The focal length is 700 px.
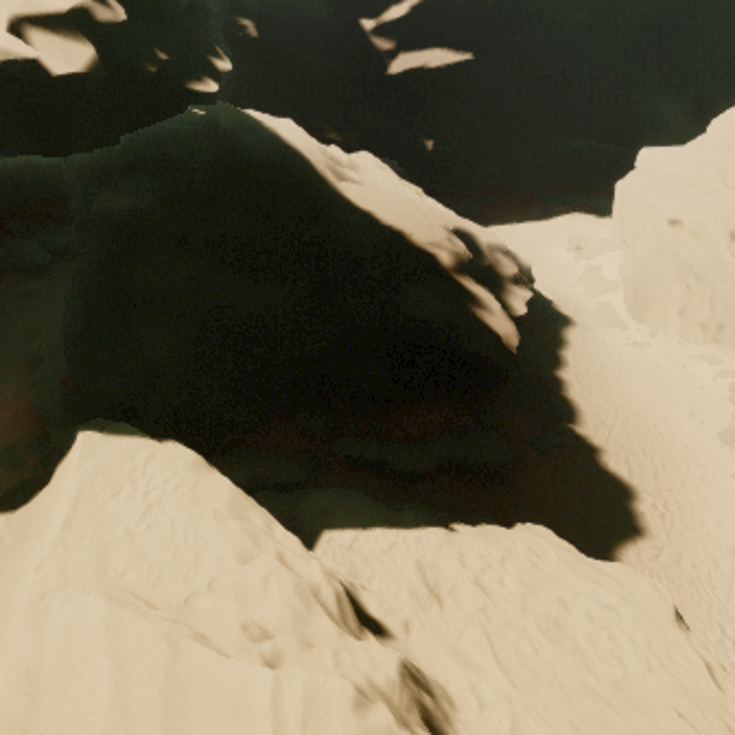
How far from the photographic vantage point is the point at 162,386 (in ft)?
77.5

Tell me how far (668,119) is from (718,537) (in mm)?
48690

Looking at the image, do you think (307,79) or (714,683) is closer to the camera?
(714,683)

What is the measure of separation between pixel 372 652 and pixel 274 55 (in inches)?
1863

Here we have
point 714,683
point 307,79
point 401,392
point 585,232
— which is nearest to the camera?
point 714,683

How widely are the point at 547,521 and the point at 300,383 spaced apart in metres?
9.92

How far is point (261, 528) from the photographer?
1207 cm

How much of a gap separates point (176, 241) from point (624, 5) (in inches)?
2089

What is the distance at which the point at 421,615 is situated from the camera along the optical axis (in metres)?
13.4

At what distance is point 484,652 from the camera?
1257 cm

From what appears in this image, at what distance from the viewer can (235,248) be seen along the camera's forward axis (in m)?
25.3

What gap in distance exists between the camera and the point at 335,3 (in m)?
51.7

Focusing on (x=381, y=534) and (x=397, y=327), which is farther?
(x=397, y=327)

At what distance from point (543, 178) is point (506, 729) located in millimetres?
58677

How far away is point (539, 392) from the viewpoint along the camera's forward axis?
2956 cm

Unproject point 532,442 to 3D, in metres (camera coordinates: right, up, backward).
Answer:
(6.22, -2.70, -26.66)

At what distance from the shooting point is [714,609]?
71.0 feet

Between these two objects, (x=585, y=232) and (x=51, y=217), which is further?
(x=585, y=232)

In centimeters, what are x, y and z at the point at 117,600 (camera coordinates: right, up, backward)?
(-324, -296, -957)

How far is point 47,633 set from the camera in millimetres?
8435

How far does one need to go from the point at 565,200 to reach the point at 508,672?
2192 inches

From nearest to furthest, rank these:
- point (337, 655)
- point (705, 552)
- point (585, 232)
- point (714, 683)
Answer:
point (337, 655) → point (714, 683) → point (705, 552) → point (585, 232)

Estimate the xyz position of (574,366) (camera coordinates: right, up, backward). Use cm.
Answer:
(962, 19, -3253)
